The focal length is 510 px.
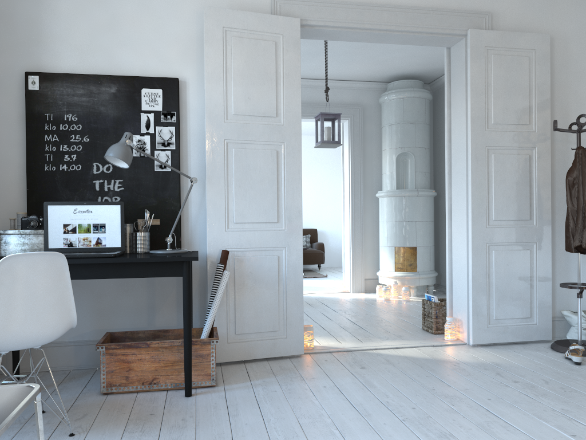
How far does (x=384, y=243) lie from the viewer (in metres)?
6.50

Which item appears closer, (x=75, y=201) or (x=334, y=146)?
(x=75, y=201)

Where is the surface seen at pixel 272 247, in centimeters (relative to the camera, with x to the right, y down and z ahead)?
(-14, 13, 345)

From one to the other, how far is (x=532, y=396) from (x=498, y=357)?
0.80 meters

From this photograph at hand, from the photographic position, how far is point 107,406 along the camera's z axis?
261cm

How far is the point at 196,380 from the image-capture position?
2.88 m

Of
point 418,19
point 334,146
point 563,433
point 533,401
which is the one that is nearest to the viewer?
point 563,433

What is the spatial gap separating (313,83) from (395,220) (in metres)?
2.08

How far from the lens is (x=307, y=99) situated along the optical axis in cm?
670

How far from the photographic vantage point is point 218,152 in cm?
332

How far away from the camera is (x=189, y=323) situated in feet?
8.98

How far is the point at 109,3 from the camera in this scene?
3347 mm

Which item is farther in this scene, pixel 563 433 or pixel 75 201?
pixel 75 201

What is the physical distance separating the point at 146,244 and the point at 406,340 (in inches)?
83.8

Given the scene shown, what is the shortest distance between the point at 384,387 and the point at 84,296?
1.99 metres

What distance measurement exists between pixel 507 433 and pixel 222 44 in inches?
109

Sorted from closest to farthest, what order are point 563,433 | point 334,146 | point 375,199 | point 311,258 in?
point 563,433 < point 334,146 < point 375,199 < point 311,258

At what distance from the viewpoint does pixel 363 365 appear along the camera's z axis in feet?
10.8

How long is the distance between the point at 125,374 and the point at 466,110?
2992 millimetres

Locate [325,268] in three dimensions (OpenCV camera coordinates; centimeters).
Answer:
(69, 82, 1060)

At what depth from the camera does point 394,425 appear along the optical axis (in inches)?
91.1

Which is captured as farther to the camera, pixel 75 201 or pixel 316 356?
pixel 316 356

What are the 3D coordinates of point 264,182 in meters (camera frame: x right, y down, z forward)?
(-0.20, -0.32, 3.43)
